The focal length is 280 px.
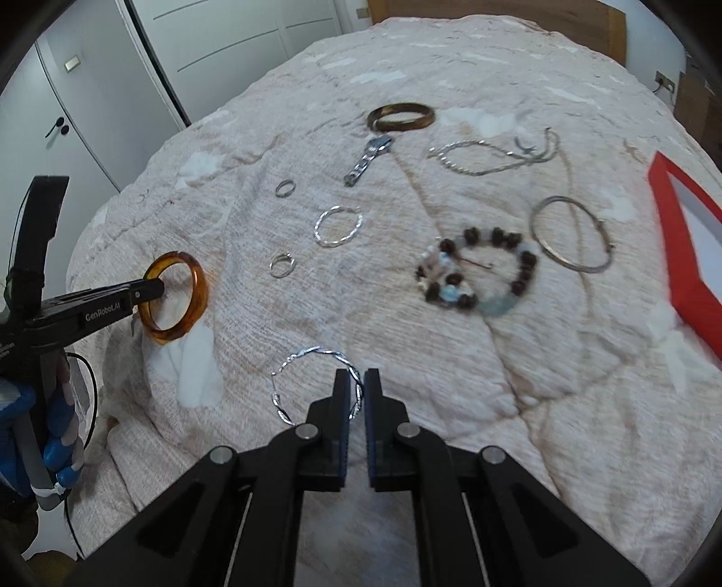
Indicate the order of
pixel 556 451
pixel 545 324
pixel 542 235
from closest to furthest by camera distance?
pixel 556 451 < pixel 545 324 < pixel 542 235

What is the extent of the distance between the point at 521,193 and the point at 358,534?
0.23m

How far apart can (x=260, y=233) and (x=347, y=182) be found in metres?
0.08

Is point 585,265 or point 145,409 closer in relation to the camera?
point 585,265

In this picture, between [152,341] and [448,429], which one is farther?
[152,341]

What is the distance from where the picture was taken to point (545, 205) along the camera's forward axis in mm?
157

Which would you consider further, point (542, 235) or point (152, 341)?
point (152, 341)

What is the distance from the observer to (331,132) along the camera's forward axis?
9.89 inches

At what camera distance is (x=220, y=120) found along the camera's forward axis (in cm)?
39.7

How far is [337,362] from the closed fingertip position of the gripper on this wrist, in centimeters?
2.2

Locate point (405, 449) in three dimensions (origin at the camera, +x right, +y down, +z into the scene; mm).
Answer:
(14, 41, 70)

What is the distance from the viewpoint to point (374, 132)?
24.3 cm

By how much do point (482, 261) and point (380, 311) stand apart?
0.07 m

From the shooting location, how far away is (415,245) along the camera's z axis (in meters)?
0.17

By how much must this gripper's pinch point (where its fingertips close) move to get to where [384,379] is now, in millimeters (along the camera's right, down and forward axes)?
(13, 1, 6)

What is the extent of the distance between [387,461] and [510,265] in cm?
12.9

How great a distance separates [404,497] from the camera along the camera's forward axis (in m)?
0.10

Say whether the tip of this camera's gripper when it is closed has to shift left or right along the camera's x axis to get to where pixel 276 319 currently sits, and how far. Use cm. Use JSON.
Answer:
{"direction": "left", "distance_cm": 5.1}

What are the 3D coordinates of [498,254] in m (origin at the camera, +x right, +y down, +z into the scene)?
(0.084, -0.030, 0.148)

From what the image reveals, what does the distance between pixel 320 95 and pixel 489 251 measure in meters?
0.38

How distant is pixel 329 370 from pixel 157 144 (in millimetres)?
1167

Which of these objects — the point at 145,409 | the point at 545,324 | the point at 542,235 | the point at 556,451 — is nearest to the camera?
the point at 556,451

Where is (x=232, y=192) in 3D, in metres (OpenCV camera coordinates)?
(-0.127, -0.114, 0.247)

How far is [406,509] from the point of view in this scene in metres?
0.10

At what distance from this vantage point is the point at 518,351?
0.404 ft

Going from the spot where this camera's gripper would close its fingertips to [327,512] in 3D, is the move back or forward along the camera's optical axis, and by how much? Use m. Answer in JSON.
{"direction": "back", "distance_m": 0.024}

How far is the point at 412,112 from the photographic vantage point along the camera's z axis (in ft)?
0.83
